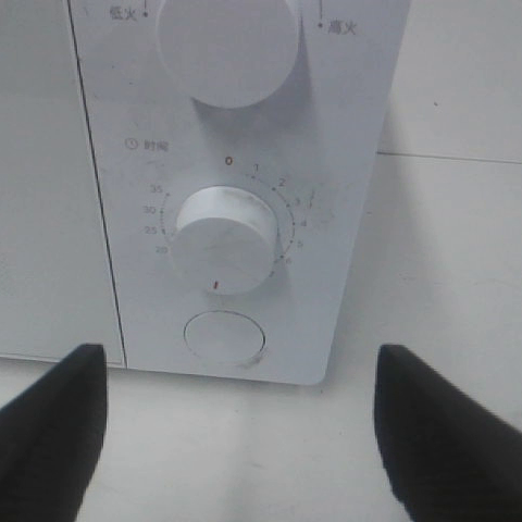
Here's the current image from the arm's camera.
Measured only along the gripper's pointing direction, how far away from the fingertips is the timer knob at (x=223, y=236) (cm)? 6.8 cm.
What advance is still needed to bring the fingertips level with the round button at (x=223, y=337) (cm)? 10.6 cm.
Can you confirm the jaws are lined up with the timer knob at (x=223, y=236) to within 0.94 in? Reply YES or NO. YES.
